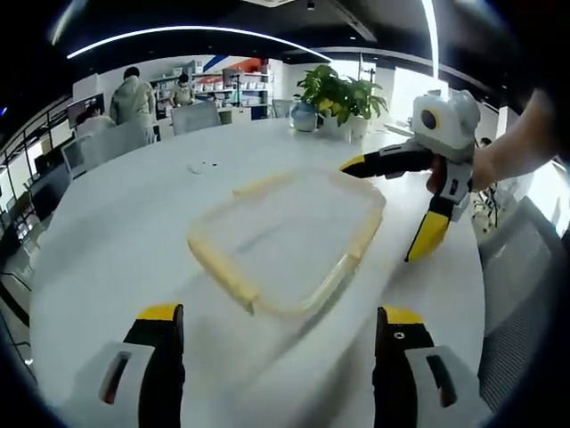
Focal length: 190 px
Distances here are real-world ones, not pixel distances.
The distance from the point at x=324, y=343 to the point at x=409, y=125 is 4865 mm.
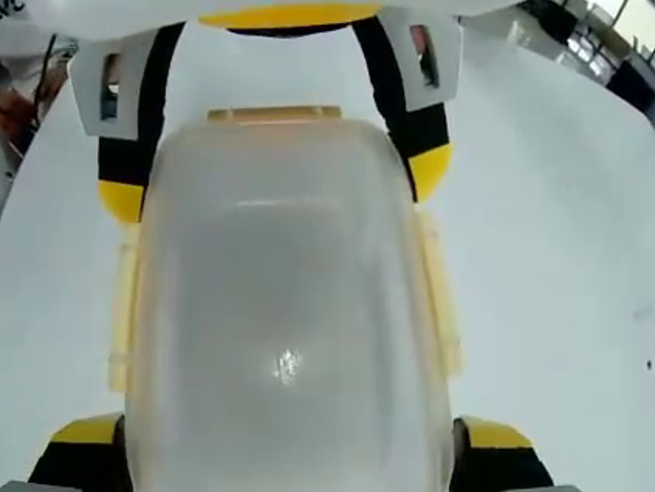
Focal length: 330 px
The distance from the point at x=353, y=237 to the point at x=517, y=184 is 176 mm.
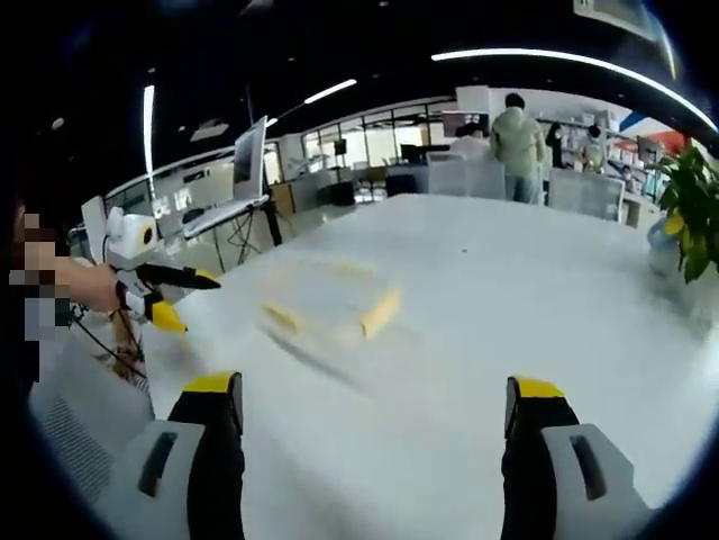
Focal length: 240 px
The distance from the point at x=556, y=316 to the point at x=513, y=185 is 2237 mm.
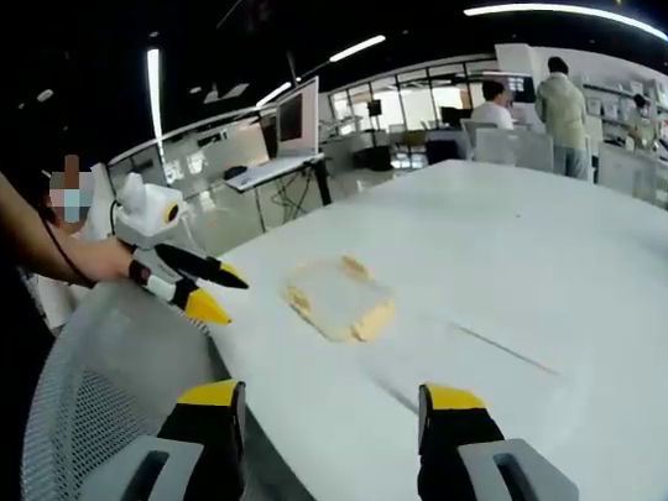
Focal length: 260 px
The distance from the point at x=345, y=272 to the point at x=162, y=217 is 280 mm.
